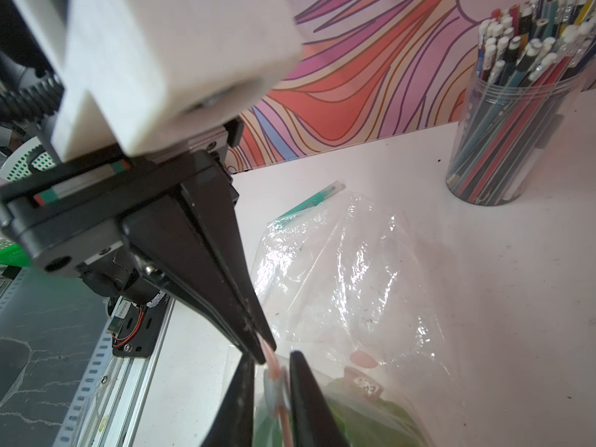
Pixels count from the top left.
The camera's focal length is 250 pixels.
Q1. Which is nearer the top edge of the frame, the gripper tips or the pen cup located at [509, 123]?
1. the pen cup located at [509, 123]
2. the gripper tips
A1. 1. the pen cup located at [509, 123]

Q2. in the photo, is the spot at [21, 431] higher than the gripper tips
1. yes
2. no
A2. 2. no

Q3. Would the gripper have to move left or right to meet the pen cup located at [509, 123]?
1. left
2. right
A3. 2. right

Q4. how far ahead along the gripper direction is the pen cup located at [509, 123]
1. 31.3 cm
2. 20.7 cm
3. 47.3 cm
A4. 2. 20.7 cm

